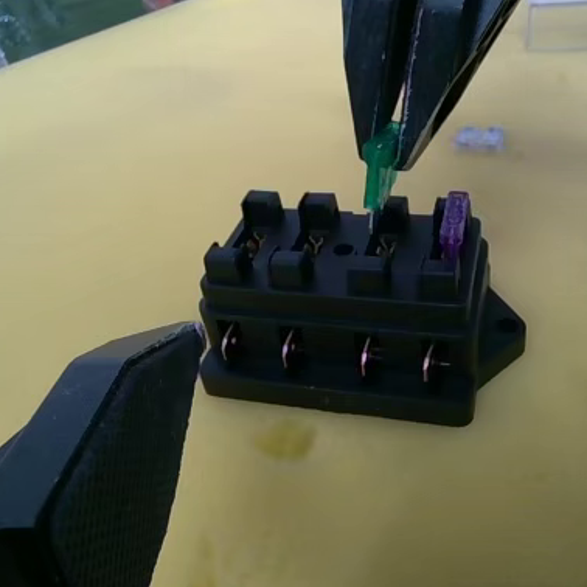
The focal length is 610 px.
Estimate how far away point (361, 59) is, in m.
0.111
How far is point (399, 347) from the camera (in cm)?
13.1
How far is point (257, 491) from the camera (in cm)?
12.4
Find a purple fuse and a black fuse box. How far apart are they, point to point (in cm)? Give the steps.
Purple fuse: at (458, 202), depth ~ 12.5 cm
Black fuse box: at (331, 314), depth ~ 13.2 cm
Difference in the image plane ~ 3.5 cm
Depth difference = 13.2 - 12.5 = 0.7 cm
Total distance = sqrt(difference in the image plane**2 + depth difference**2) = sqrt(3.5**2 + 0.7**2) = 3.6 cm
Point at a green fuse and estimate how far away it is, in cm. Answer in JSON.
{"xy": [382, 146], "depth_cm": 11.6}
